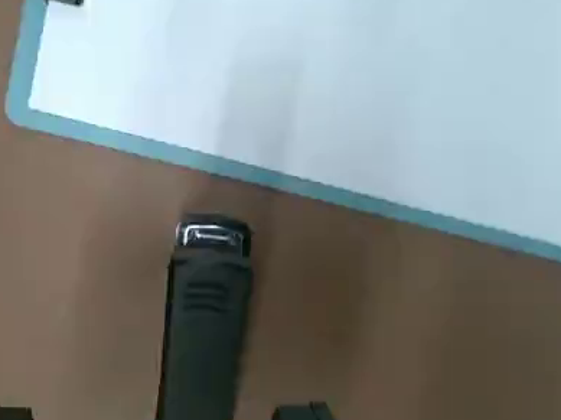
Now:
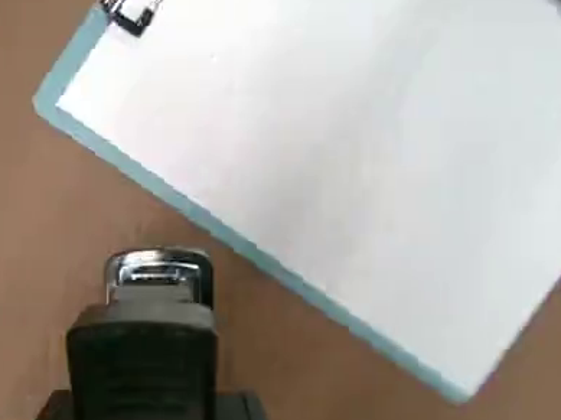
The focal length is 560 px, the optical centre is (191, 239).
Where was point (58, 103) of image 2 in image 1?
[30, 104]
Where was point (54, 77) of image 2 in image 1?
[16, 79]
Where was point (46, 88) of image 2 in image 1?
[13, 94]
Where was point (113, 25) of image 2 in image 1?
[51, 2]
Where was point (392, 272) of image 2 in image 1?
[450, 145]
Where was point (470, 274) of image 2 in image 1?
[544, 115]
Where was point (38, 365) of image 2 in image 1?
[112, 372]
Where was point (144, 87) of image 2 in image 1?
[108, 53]
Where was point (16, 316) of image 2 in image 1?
[73, 332]
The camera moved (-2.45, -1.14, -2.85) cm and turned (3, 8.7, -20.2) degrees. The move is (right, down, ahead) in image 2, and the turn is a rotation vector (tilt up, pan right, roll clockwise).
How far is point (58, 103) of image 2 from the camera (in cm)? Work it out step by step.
Match in image 1: (30, 104)
Lens distortion: small
Without the rotation = (30, 104) rotated by (-3, -8.7, 20.2) degrees = (-7, 64)
Disparity in x = -7 - 58 = -65 px
Pixels from centre = -7 - 191 = -198 px
Depth = (focal length · move right - pixels from centre · move ahead) / disparity = (560 · (-2.45) - (-198) · (-2.85)) / (-65) = (-1372 - 564.3) / (-65) = -1936.3 / (-65) = 29.8 cm
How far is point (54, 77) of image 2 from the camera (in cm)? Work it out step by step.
Match in image 1: (16, 79)
Lens distortion: small
Without the rotation = (16, 79) rotated by (-3, -8.7, 20.2) degrees = (-12, 35)
Disparity in x = -12 - 54 = -66 px
Pixels from centre = -12 - 191 = -203 px
Depth = (focal length · move right - pixels from centre · move ahead) / disparity = (560 · (-2.45) - (-203) · (-2.85)) / (-66) = (-1372 - 578.55) / (-66) = -1950.55 / (-66) = 29.6 cm
